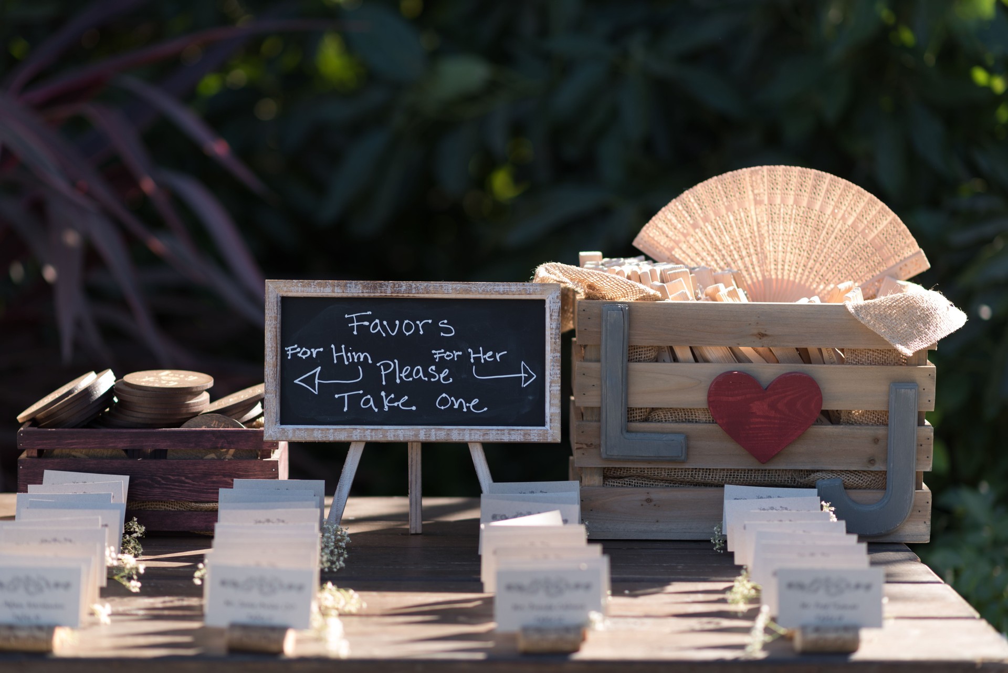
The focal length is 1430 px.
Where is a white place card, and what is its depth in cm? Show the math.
Position in the image: (533, 557)
Endpoints: (487, 567), (601, 548)
Size in the image = √((601 − 487)² + (567 − 548)²) = 116 px
True size ≈ 10.1 cm
Depth = focal length × true size ÷ size in the image = 1430 × 10.1 ÷ 116 = 124.5 cm
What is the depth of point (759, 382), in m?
1.416
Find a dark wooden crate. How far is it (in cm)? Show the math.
Position in the image: (154, 464)
Endpoints: (19, 456), (285, 474)
Size in the image = √((285 − 19)² + (474 − 456)²) = 267 px
True size ≈ 26.9 cm
Depth = focal length × true size ÷ size in the image = 1430 × 26.9 ÷ 267 = 144.1 cm
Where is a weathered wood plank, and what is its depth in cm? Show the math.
Position in the image: (731, 454)
Endpoints: (574, 445), (931, 448)
Size in the image = √((931 − 574)² + (448 − 445)²) = 357 px
True size ≈ 35.4 cm
Depth = focal length × true size ÷ size in the image = 1430 × 35.4 ÷ 357 = 141.8 cm
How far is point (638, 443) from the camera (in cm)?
141.9
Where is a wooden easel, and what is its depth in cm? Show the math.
Position in the image: (413, 480)
Endpoints: (333, 495), (488, 468)
Size in the image = √((488 − 333)² + (495 − 468)²) = 157 px
True size ≈ 16.0 cm
Depth = focal length × true size ÷ size in the image = 1430 × 16.0 ÷ 157 = 145.7 cm
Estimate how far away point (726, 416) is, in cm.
141.5
